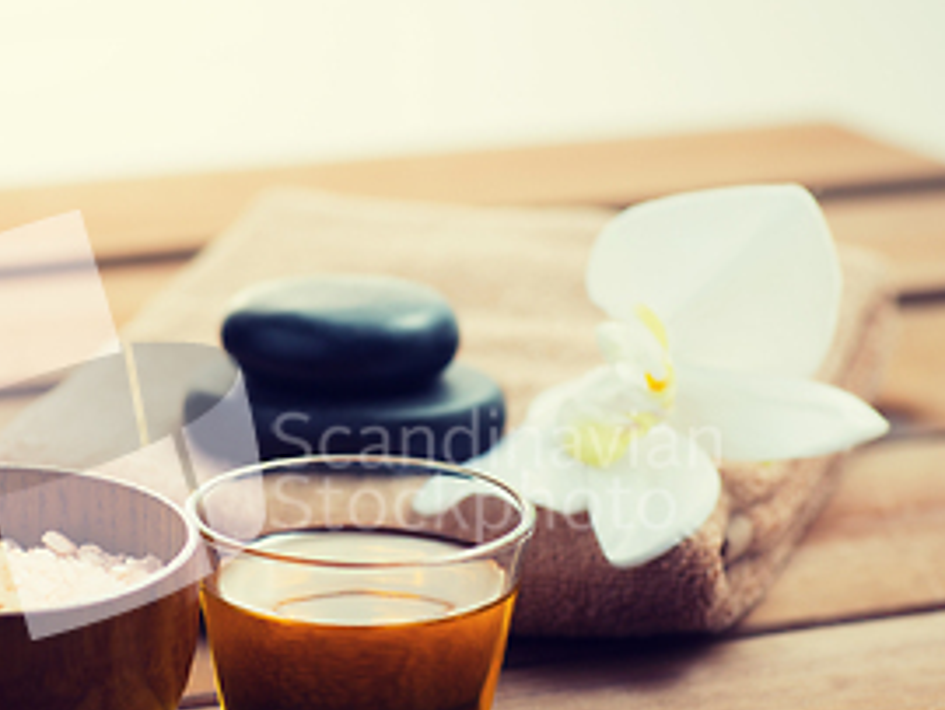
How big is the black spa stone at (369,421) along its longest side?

3.5 in end to end.

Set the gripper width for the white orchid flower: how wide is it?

4.3 in

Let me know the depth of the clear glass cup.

About 23.8 in from the camera.

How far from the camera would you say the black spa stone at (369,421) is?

Looks like 28.7 in.

